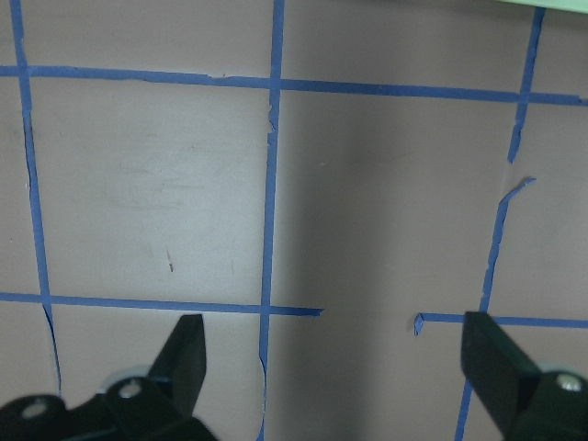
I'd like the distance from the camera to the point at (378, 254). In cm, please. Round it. It's 45 centimeters away.
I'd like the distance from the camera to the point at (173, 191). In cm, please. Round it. It's 43 centimeters away.
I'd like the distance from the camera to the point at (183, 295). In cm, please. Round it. It's 46 centimeters away.
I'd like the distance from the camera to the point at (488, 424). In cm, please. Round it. It's 50 centimeters away.
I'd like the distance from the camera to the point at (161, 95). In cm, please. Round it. It's 40 centimeters away.
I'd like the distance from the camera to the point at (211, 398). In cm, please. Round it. It's 49 centimeters away.
